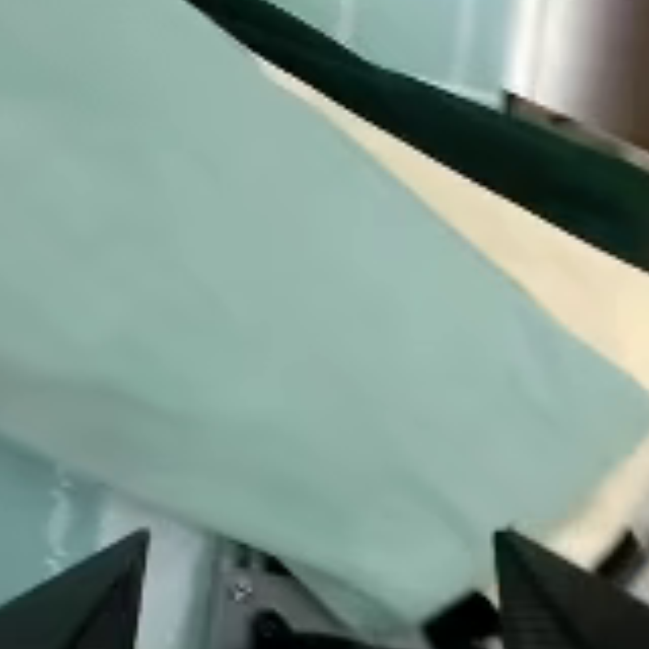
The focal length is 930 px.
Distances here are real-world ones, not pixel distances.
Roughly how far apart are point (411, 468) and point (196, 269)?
4.72 inches

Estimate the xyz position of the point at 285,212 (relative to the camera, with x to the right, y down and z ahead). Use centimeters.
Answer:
(-1.5, -4.2, 35.6)

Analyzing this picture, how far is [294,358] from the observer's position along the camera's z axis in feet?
1.204

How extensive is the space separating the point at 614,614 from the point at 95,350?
9.85 inches

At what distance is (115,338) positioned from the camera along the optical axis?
0.356m

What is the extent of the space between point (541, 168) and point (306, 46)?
120 mm

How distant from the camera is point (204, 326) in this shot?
361 mm

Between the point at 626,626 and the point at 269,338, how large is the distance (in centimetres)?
23.5

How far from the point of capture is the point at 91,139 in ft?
1.134

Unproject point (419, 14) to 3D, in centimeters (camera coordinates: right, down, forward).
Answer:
(4.3, -14.0, 43.0)

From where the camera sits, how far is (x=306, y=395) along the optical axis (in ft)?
1.215

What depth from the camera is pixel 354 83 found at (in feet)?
1.348

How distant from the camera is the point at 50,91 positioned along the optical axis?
341mm

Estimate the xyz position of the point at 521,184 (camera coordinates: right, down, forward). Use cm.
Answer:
(9.0, -6.4, 43.0)

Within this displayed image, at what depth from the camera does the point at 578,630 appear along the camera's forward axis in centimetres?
14.8

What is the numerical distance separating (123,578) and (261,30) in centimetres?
28.5

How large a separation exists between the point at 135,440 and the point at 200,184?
10.5cm

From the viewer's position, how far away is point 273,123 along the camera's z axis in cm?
35.1
